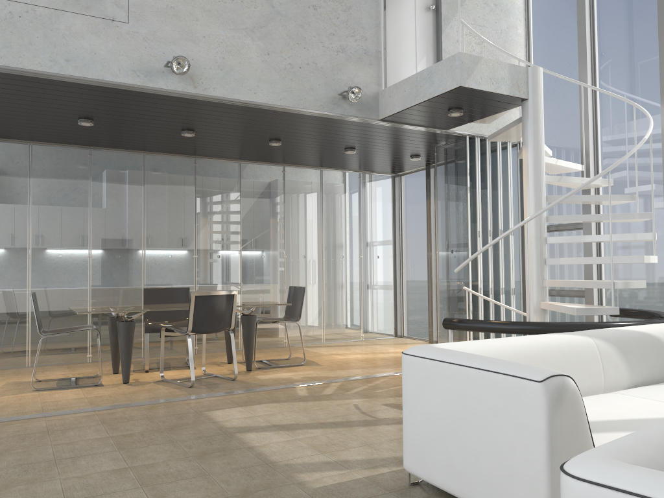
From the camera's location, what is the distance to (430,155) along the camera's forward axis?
802 cm

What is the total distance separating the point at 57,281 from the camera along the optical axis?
701 cm

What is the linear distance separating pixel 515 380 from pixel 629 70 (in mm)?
5094

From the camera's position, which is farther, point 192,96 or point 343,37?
point 343,37

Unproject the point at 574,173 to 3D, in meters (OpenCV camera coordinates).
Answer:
(2.80, -0.87, 6.63)

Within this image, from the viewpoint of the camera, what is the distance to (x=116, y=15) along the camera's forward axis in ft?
15.8

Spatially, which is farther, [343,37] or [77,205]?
[77,205]

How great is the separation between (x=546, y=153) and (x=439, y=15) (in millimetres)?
2001

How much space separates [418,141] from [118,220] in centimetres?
394

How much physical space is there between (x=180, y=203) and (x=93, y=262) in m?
1.36

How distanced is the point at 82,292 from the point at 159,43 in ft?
11.6

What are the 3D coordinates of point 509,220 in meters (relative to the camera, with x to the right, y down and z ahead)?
(2.17, -0.34, 7.03)

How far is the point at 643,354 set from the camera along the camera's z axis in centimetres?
358

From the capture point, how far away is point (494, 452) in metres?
2.36

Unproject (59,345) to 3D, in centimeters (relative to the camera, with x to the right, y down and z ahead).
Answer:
(-331, 117, 699)

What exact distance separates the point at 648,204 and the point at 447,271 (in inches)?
90.4

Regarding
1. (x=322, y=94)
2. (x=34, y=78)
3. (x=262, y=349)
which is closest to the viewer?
(x=34, y=78)

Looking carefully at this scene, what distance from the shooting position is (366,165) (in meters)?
8.70

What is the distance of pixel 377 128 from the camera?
642cm

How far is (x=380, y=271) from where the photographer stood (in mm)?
9342

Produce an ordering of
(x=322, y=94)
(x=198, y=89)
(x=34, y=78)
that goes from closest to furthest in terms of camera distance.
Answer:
(x=34, y=78) → (x=198, y=89) → (x=322, y=94)

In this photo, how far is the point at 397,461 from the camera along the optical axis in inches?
131

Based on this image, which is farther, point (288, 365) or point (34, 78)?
point (288, 365)
